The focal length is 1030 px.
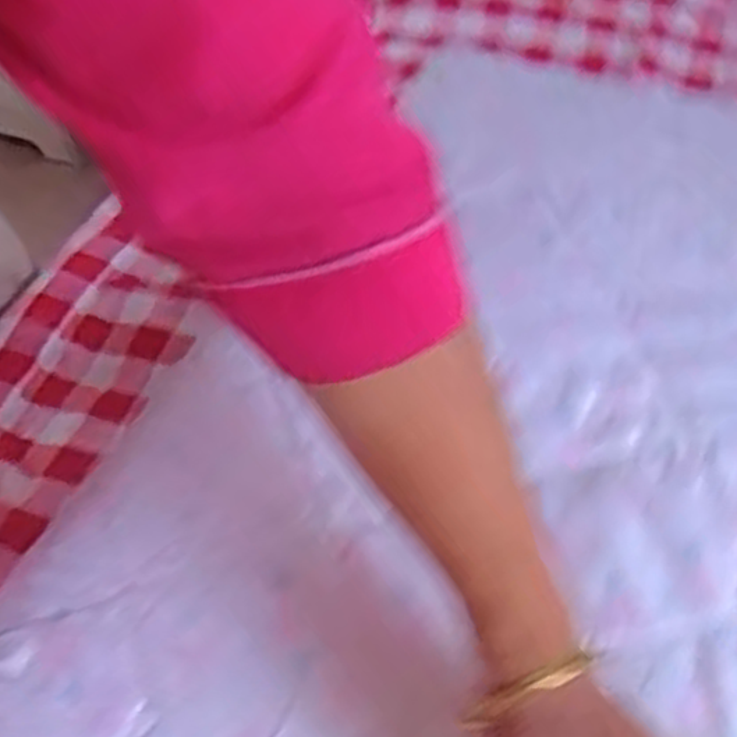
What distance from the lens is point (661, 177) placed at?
0.66 meters

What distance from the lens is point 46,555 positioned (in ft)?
1.72

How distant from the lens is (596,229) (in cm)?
63.6

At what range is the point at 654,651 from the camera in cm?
45.9

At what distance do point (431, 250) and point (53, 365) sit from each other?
0.41m

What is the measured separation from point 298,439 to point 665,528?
193mm

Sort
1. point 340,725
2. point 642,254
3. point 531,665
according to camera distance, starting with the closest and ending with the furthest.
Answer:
point 531,665, point 340,725, point 642,254

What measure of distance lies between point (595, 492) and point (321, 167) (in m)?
0.26

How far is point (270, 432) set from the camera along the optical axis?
1.778ft

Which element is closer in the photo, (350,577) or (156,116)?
(156,116)

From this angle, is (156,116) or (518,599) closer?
(156,116)

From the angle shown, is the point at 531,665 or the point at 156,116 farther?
the point at 531,665

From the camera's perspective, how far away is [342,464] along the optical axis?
20.78 inches

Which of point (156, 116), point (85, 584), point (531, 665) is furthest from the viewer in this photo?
point (85, 584)

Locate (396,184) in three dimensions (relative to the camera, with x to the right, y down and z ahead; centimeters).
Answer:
(1.0, -6.0, 34.5)

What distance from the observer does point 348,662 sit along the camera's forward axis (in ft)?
1.55

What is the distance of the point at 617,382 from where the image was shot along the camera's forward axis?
56.5 centimetres

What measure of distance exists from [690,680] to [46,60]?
0.36 metres

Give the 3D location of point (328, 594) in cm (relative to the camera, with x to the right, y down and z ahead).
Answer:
(-1.9, 10.9, 49.3)

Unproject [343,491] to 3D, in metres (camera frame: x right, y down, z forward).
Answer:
(-0.012, 0.062, 0.521)

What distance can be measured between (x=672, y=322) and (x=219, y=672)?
31.8cm

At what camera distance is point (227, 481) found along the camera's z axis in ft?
1.74
